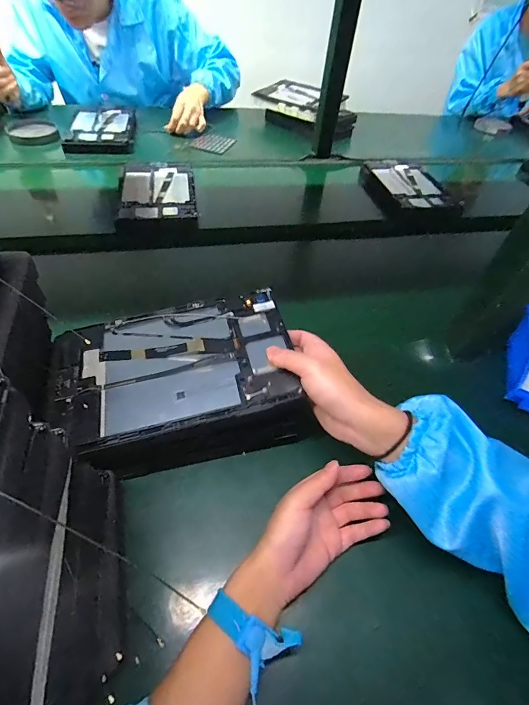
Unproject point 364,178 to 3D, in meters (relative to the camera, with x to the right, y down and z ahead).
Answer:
(0.272, -0.474, 0.968)

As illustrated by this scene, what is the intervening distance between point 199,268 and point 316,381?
20.98 inches

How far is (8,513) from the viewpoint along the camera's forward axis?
0.145 metres

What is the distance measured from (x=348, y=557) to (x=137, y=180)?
0.792 m

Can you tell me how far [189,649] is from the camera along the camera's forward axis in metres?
0.270

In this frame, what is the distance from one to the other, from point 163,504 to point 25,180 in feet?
3.587

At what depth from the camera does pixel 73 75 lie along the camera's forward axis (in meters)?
1.137

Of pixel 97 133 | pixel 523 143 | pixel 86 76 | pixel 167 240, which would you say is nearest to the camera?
pixel 167 240

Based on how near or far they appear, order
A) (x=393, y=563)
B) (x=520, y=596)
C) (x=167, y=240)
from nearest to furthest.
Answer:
1. (x=520, y=596)
2. (x=393, y=563)
3. (x=167, y=240)

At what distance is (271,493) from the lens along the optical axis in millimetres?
391

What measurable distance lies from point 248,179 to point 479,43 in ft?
4.216

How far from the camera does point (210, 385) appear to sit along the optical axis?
0.346 m

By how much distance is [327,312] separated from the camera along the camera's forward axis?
71.1 cm

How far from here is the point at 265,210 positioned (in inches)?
46.00

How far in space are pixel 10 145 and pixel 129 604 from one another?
1.156 meters

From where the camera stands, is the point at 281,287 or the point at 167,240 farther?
the point at 281,287

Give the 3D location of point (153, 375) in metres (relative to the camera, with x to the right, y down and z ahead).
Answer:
(-0.112, 0.023, 0.360)

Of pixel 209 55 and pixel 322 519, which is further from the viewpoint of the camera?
pixel 209 55

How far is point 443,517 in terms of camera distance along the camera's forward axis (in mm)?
303

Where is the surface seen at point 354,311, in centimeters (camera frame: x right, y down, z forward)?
(17.2, -7.9, 68.1)

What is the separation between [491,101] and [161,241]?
1.467 m

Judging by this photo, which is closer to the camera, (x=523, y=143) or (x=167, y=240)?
(x=167, y=240)

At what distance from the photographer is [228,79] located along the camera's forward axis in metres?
1.162
